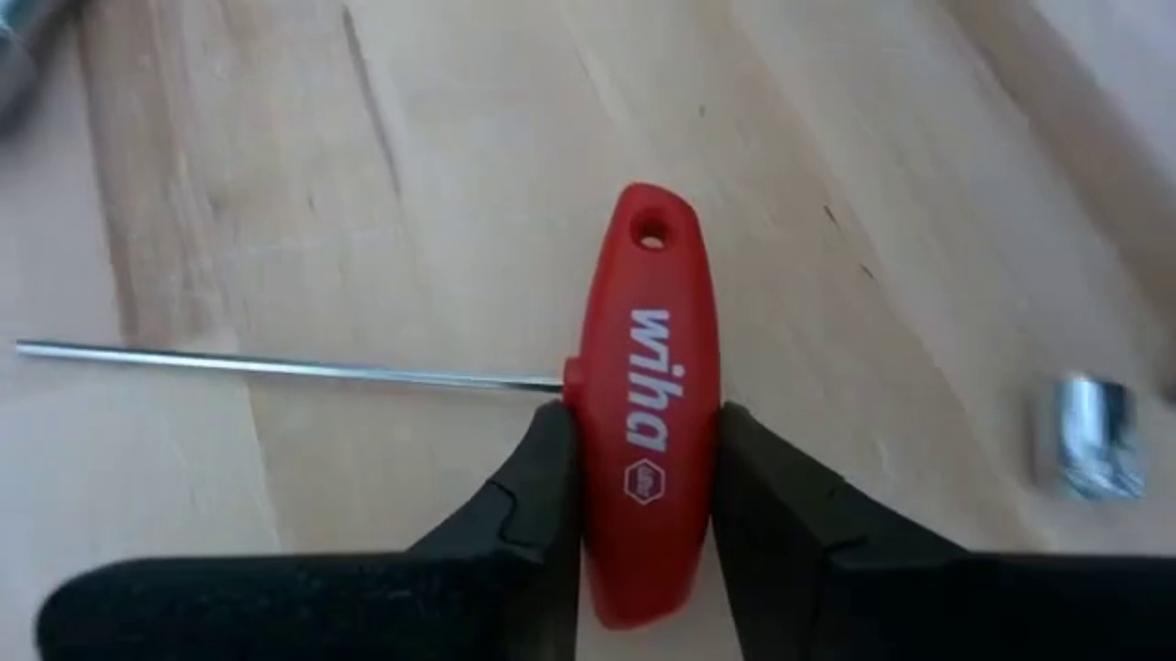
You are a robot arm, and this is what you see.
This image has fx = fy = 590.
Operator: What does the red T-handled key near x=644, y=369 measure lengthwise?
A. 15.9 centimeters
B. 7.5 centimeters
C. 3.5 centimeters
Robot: B. 7.5 centimeters
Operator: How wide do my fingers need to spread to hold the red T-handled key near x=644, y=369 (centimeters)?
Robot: 2.5 centimeters
